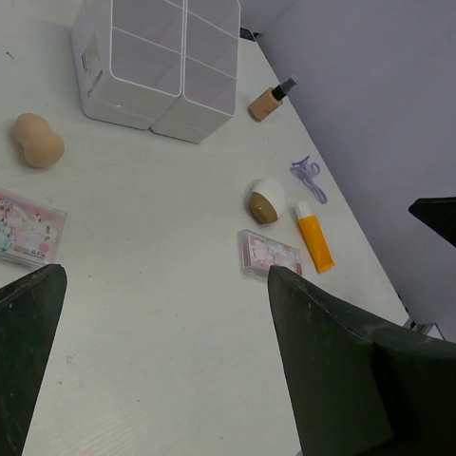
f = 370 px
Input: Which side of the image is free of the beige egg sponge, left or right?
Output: right
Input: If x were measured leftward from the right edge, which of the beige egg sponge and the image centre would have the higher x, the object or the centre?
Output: the object
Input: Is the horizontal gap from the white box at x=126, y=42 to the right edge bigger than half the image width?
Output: yes
